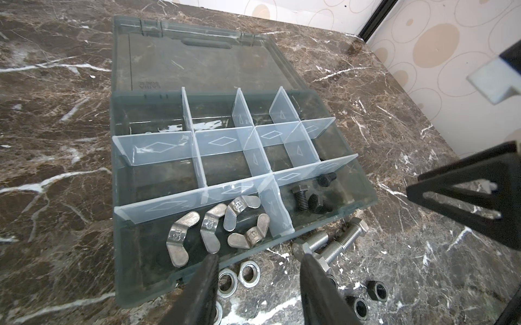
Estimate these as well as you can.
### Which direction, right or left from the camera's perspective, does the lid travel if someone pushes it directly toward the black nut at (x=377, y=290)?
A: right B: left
A: right

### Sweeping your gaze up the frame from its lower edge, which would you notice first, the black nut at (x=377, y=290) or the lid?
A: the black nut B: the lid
A: the black nut

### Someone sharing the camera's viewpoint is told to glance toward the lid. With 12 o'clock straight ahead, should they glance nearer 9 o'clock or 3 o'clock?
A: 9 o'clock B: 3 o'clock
A: 9 o'clock

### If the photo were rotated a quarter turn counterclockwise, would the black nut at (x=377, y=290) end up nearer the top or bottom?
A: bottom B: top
B: top

